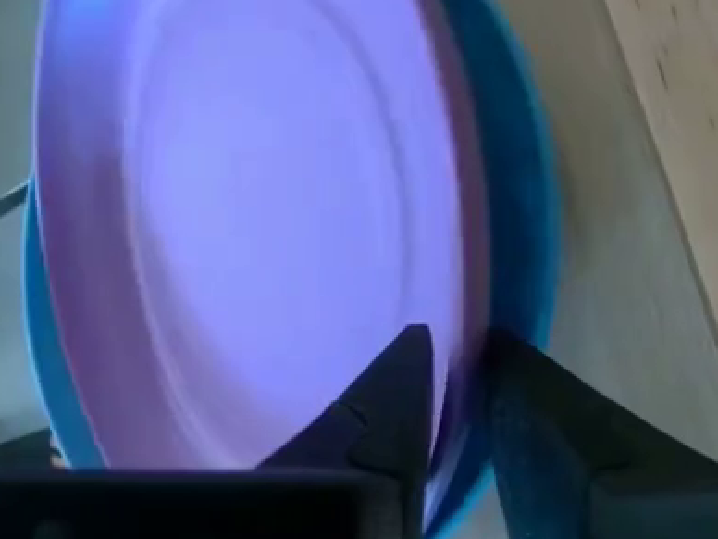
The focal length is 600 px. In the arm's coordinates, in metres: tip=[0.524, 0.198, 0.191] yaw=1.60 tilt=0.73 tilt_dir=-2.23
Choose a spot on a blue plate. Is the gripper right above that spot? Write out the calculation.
Blue plate: at (513, 136)
Going straight down, the gripper lands at: (556, 341)
Error right in the picture ~ 0.010 m (as if seen from straight overhead; perspective puts the point's pixel left of the landing spot)
Error up in the picture ~ 0.040 m
Picture right, in the arm's axes = (cos(yaw), sin(yaw)) = (cos(1.60), sin(1.60)) = (-0.029, 1.000)
Picture up, in the arm's axes = (-sin(yaw), cos(yaw)) = (-1.000, -0.029)
Move = error right * picture right + error up * picture up = 0.010 * (-0.029, 1.000) + 0.040 * (-1.000, -0.029) = (-0.040, 0.009) m
Target = tip + move = (0.524, 0.198) + (-0.040, 0.009) = (0.484, 0.207) m
Length of the move = sqrt((-0.040)**2 + 0.009**2) = 0.041 m
Lined up (within 0.02 m)? 0.041 >= 0.02, so no
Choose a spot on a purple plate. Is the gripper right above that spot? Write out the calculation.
Purple plate: at (263, 219)
Going straight down, the gripper lands at: (556, 341)
Error right in the picture ~ -0.071 m
Error up in the picture ~ 0.033 m
Picture right, in the arm's axes = (cos(yaw), sin(yaw)) = (cos(1.60), sin(1.60)) = (-0.029, 1.000)
Picture up, in the arm's axes = (-sin(yaw), cos(yaw)) = (-1.000, -0.029)
Move = error right * picture right + error up * picture up = -0.071 * (-0.029, 1.000) + 0.033 * (-1.000, -0.029) = (-0.031, -0.072) m
Target = tip + move = (0.524, 0.198) + (-0.031, -0.072) = (0.493, 0.126) m
Length of the move = sqrt((-0.031)**2 + (-0.072)**2) = 0.078 m
Lined up (within 0.02 m)? 0.078 >= 0.02, so no
